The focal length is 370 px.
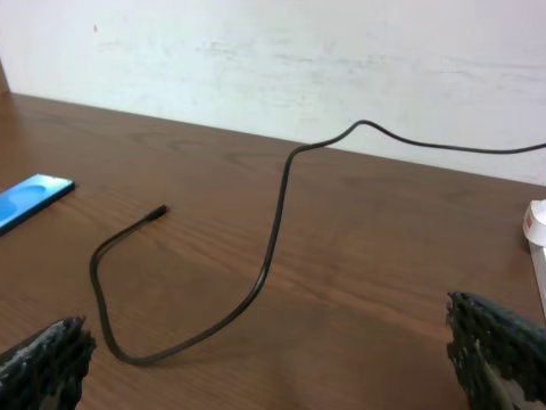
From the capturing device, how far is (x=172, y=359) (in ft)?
0.923

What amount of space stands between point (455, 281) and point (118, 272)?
33.1 cm

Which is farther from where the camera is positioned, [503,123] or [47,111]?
[47,111]

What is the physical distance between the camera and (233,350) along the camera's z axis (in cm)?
29.1

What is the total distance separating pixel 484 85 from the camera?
20.50 inches

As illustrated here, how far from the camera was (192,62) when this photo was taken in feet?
2.194

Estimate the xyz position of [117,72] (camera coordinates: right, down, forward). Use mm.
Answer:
(-326, -279, 755)

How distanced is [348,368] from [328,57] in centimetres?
45.5

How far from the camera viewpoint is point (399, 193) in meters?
0.514

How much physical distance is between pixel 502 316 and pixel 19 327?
0.351m

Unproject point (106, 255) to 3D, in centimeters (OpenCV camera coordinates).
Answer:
(-17.7, 5.4, 38.2)

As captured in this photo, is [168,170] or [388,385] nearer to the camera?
[388,385]

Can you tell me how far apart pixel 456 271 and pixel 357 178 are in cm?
20.8

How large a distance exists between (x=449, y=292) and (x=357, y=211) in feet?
0.491

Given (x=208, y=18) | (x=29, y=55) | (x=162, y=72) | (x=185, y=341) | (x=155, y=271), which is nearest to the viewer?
(x=185, y=341)

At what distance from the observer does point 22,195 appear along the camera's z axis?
460 millimetres

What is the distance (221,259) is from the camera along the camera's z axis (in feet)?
1.257

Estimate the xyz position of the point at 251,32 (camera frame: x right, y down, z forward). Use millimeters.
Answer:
(-35, -282, 599)

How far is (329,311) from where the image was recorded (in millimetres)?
329

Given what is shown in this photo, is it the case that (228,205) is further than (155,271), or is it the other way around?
(228,205)

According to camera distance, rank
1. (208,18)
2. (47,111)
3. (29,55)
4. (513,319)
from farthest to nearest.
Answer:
(29,55)
(47,111)
(208,18)
(513,319)

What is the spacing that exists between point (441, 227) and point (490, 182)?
165 mm

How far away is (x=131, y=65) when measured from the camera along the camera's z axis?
732mm
